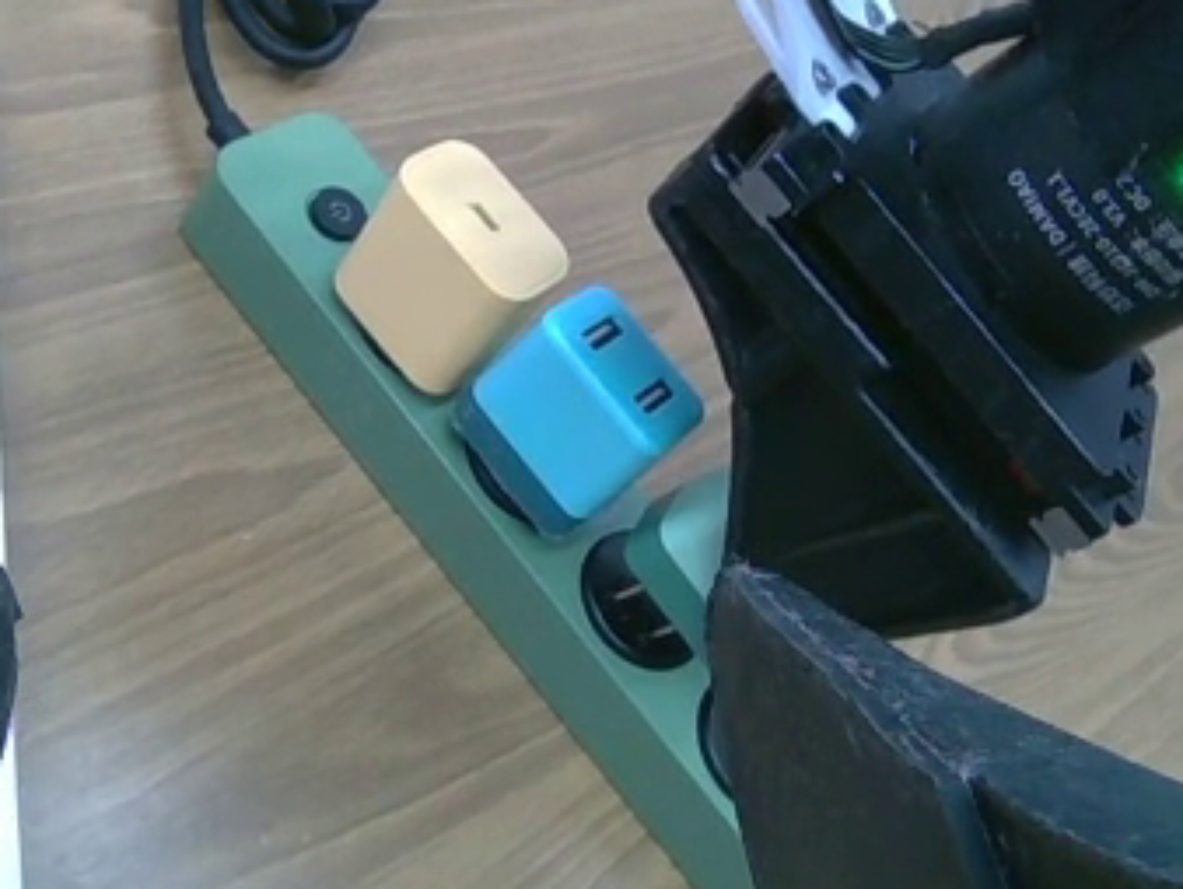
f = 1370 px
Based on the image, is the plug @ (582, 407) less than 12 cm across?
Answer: yes
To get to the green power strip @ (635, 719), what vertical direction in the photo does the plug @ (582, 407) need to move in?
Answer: down
